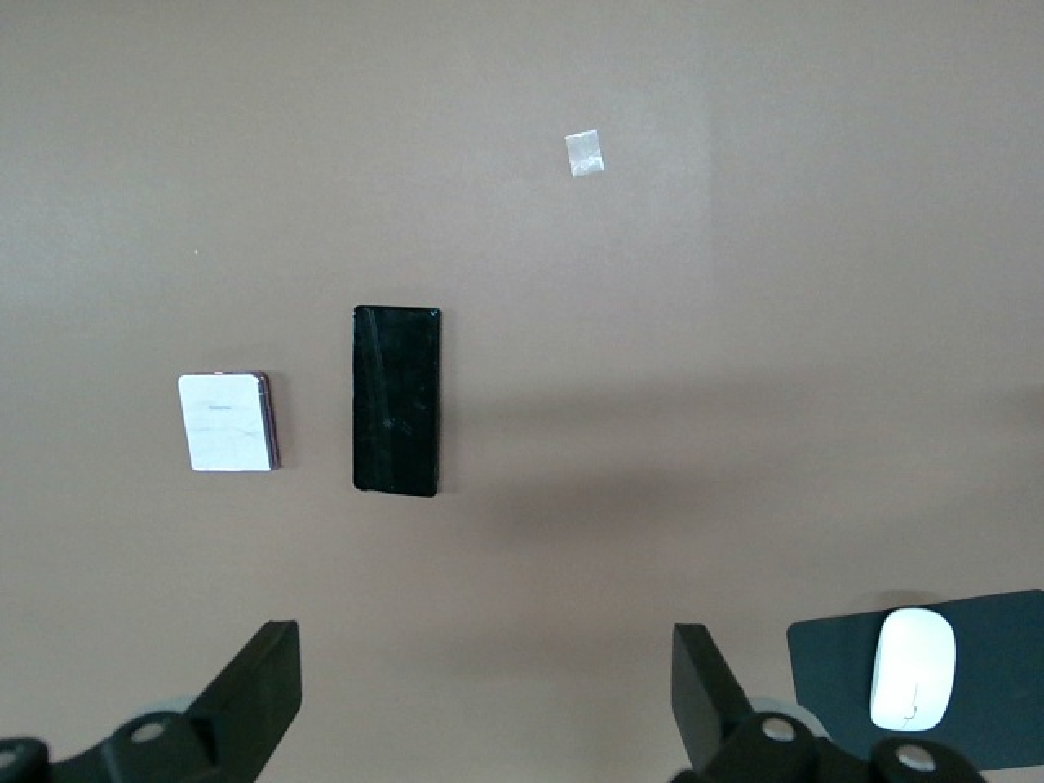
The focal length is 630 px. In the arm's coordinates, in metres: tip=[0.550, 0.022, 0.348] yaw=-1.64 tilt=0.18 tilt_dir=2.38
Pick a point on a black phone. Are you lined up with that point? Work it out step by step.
Black phone: pixel (397, 341)
Spot straight below the gripper: (565, 374)
Error right in the picture ≈ -0.136 m
Error up in the picture ≈ 0.029 m
Picture right, in the arm's axes = (cos(yaw), sin(yaw)) = (cos(-1.64), sin(-1.64)) = (-0.069, -0.998)
Picture up, in the arm's axes = (-sin(yaw), cos(yaw)) = (0.998, -0.069)
Move = error right * picture right + error up * picture up = -0.136 * (-0.069, -0.998) + 0.029 * (0.998, -0.069) = (0.038, 0.134) m
New position = tip + move = (0.550, 0.022) + (0.038, 0.134) = (0.588, 0.156) m
Length of the move = sqrt(0.038^2 + 0.134^2) = 0.139 m
Lined up (within 0.02 m)? 0.139 >= 0.02, so no
